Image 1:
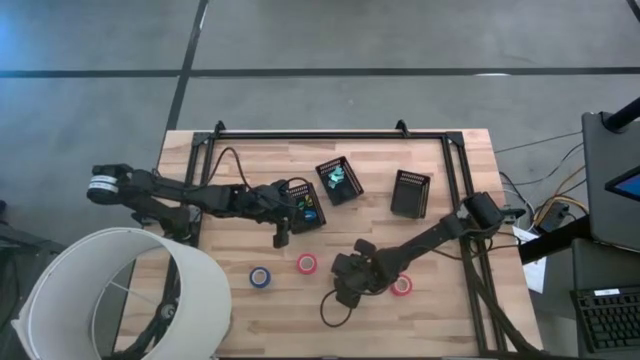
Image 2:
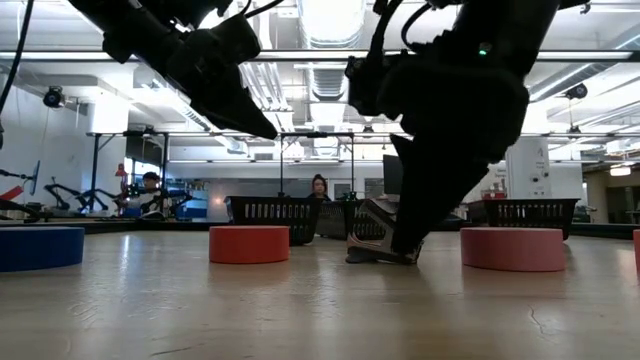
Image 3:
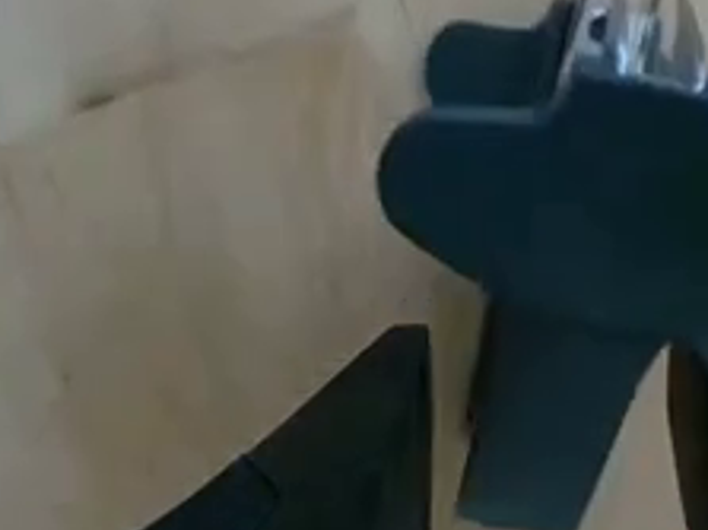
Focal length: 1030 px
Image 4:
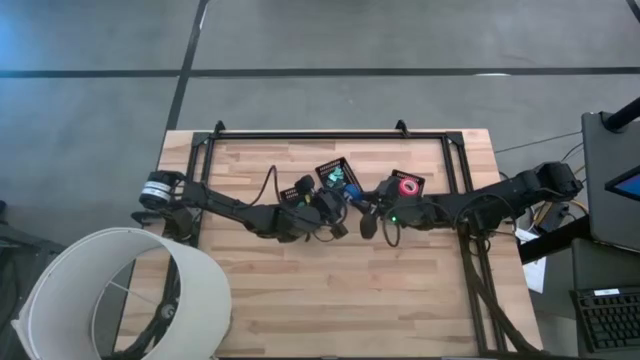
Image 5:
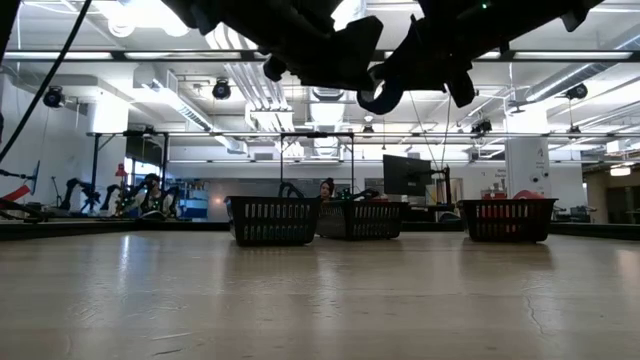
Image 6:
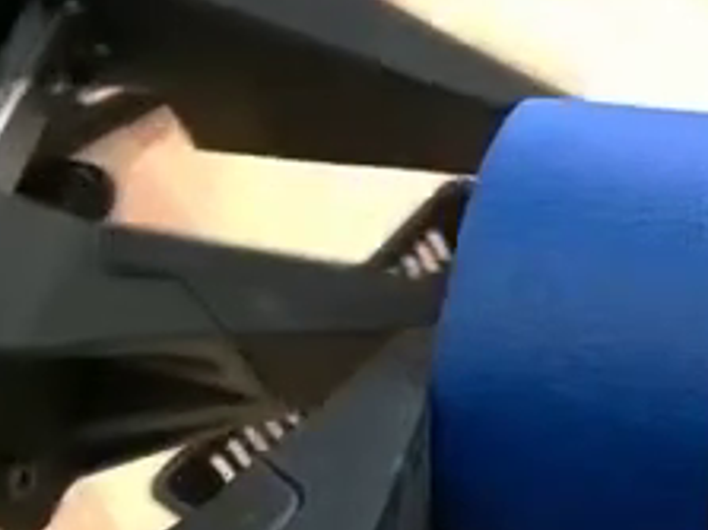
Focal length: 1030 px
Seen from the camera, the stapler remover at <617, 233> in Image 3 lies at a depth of 3 inches.
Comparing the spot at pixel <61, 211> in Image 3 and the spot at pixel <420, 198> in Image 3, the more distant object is the spot at pixel <61, 211> in Image 3.
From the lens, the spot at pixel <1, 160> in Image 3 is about 5 inches away.
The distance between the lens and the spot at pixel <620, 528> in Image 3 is 5 inches.
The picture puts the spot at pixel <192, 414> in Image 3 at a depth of 5 inches.
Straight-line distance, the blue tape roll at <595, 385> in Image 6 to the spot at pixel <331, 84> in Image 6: 3 inches.
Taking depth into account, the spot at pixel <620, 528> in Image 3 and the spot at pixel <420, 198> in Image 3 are 2 inches apart.
